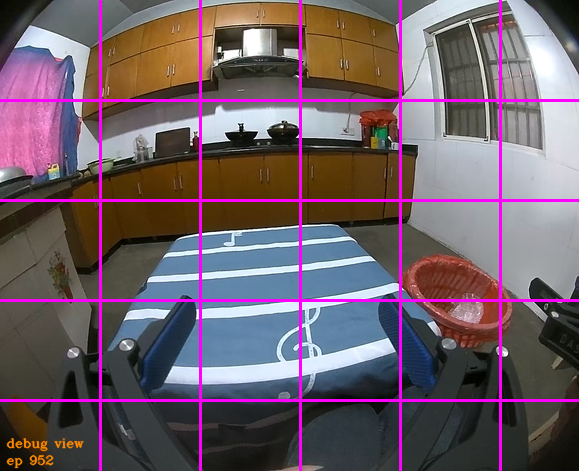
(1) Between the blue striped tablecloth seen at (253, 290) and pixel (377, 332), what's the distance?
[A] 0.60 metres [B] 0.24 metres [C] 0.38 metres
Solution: [B] 0.24 metres
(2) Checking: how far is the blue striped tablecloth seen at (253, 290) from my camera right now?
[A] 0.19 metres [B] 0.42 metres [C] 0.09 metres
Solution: [B] 0.42 metres
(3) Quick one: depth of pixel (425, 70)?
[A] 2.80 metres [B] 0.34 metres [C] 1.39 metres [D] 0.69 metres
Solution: [C] 1.39 metres
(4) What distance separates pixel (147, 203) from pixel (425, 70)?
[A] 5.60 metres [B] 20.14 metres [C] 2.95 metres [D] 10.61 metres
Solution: [C] 2.95 metres
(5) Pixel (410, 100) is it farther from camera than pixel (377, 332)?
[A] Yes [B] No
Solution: [A] Yes
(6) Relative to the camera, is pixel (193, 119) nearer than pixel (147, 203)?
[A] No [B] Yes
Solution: [A] No
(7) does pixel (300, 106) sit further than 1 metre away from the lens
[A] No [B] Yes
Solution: [B] Yes
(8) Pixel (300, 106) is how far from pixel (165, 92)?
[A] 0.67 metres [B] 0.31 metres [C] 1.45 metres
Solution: [C] 1.45 metres
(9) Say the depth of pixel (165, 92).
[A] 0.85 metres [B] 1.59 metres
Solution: [B] 1.59 metres
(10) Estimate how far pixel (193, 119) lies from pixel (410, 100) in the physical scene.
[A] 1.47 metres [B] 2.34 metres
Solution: [B] 2.34 metres
